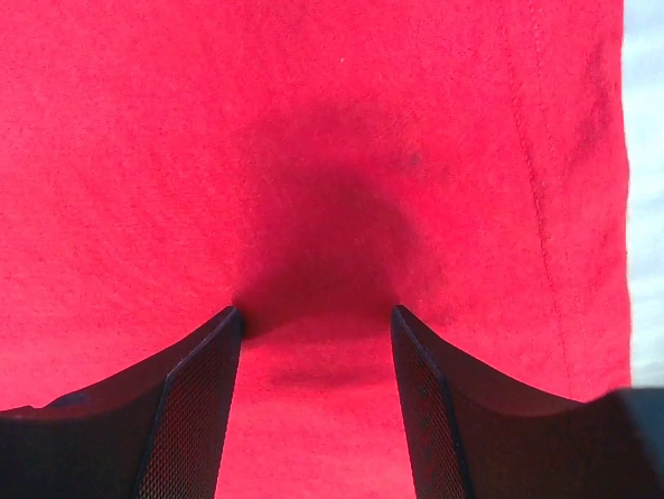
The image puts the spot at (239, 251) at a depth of 139mm.
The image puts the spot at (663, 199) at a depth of 130mm.
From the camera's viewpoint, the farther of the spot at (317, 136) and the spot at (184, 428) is the spot at (317, 136).
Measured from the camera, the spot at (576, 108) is 118mm away.
